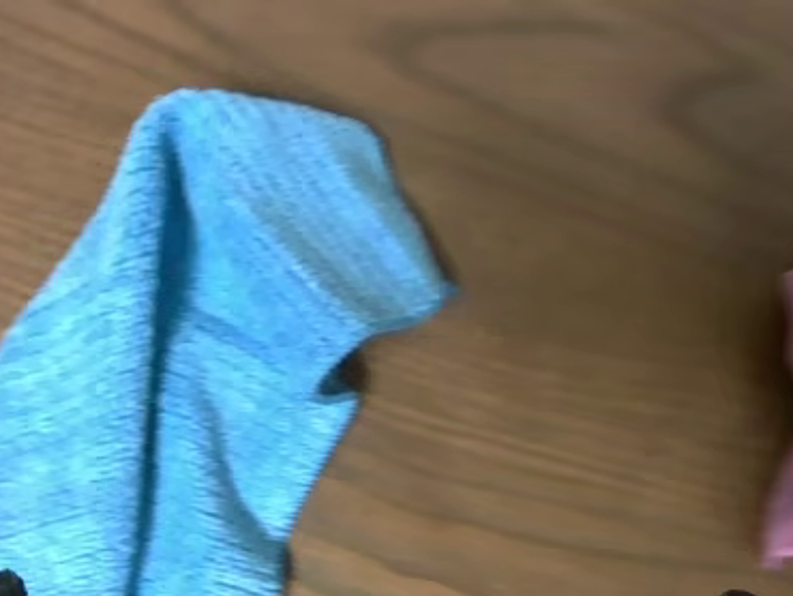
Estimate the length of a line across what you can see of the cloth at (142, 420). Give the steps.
Actual span ≈ 13.6 cm
Endpoints: (9, 333), (294, 520)
Apparent span = √((294 − 9)² + (520 − 333)²) = 341 px
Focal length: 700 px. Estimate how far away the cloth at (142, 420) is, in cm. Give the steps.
Depth = focal length × actual span / apparent span = 700 × 13.6 / 341 = 27.9 cm
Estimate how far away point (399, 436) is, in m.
0.30
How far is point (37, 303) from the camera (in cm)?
27.5
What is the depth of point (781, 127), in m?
0.32
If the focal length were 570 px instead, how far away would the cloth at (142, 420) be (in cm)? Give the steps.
Depth = focal length × actual span / apparent span = 570 × 13.6 / 341 = 22.7 cm
